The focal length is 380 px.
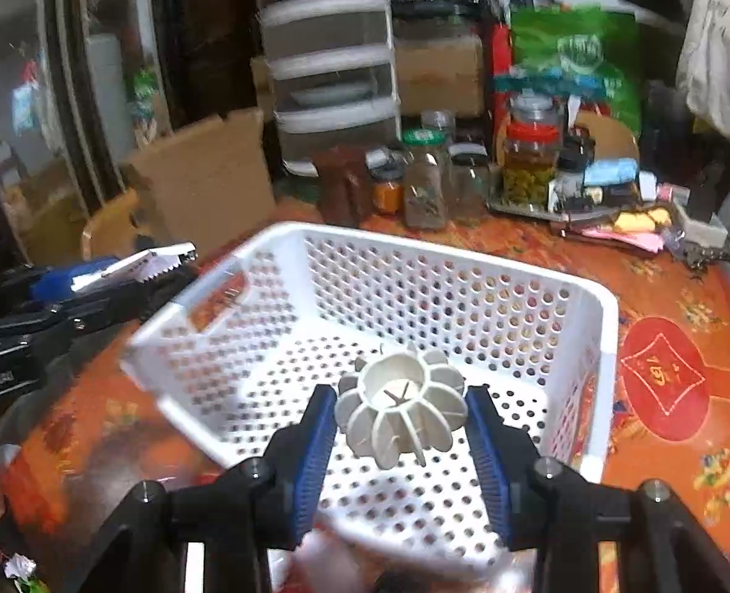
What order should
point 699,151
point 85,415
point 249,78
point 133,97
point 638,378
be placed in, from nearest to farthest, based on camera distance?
point 638,378 < point 85,415 < point 699,151 < point 249,78 < point 133,97

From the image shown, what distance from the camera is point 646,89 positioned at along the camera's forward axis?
2.372 ft

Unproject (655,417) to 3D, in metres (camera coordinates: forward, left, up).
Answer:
(0.260, -0.266, -0.114)

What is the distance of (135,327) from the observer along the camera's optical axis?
47.8 centimetres

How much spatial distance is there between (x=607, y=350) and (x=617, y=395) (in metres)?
0.16

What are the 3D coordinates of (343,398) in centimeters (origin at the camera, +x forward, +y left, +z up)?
(11.4, 0.7, -3.2)

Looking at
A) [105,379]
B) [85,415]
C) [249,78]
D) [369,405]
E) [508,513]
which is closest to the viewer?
[508,513]

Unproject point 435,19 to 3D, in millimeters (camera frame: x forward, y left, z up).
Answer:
(761, -161, 708)

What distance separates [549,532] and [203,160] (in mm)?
606

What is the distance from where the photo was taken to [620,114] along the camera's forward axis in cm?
76.0

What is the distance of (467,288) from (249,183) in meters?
0.46

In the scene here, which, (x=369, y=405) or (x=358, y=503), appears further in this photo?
(x=358, y=503)

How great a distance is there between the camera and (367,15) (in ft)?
1.65

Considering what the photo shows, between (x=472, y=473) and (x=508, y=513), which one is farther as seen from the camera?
(x=472, y=473)

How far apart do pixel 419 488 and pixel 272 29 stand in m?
0.70

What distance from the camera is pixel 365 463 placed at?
0.28m

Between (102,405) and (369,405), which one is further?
(102,405)

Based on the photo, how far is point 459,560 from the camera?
0.20m

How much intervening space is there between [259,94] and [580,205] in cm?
106.5

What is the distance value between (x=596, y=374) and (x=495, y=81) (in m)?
1.00

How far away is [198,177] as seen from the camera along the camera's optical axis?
1.725ft

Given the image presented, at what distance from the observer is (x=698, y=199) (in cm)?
43.6

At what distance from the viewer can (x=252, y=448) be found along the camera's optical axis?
0.30 metres
